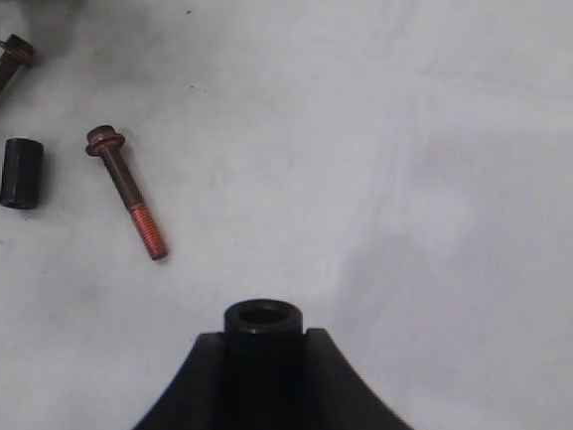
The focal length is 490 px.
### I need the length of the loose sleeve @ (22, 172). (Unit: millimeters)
Maybe 36 mm.

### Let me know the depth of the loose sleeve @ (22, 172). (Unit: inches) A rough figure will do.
About 10 in.

